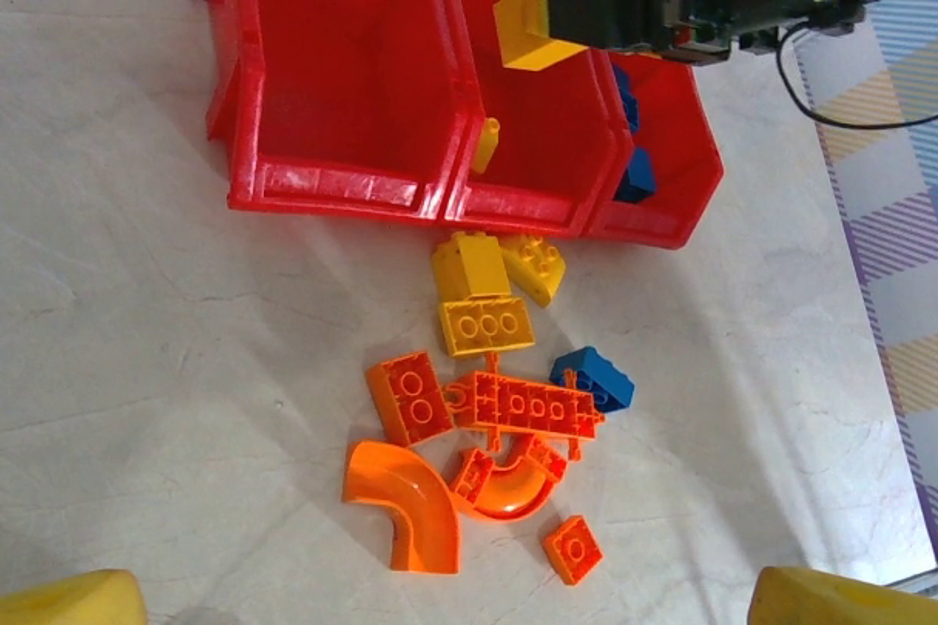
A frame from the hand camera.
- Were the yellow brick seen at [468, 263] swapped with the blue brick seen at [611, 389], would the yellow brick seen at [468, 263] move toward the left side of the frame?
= no
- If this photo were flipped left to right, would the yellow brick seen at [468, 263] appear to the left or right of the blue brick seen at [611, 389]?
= right
